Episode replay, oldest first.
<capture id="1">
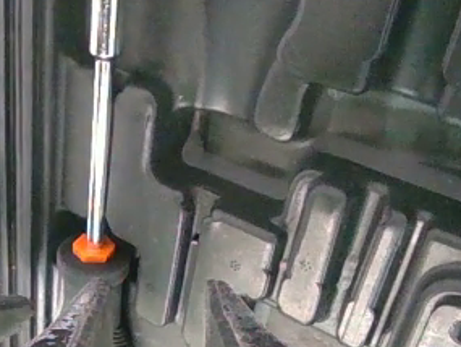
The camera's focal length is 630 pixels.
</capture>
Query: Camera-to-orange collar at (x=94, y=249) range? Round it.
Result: About 0.21 m.
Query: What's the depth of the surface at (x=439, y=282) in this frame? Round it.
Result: About 0.15 m.
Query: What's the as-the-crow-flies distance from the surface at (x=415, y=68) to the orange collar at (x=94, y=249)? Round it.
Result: About 0.12 m.
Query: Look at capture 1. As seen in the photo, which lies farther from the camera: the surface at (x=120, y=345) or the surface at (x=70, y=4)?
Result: The surface at (x=120, y=345).
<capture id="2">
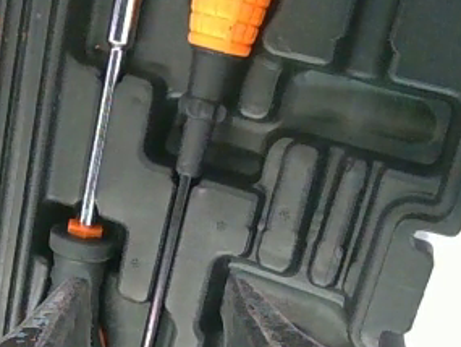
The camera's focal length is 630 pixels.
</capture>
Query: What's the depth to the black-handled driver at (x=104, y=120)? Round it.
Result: About 0.22 m.
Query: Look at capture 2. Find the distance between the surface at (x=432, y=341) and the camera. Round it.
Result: About 0.22 m.
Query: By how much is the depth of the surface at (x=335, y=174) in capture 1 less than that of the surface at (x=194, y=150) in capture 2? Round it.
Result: 0.05 m.
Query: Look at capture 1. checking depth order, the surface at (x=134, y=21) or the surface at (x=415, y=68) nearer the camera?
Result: The surface at (x=415, y=68).
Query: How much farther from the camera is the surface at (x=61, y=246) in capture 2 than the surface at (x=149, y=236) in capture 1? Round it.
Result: 0.04 m.
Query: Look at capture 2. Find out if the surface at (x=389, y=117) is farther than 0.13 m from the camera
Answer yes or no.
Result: Yes.
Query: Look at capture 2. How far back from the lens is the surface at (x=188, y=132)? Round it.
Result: About 0.21 m.
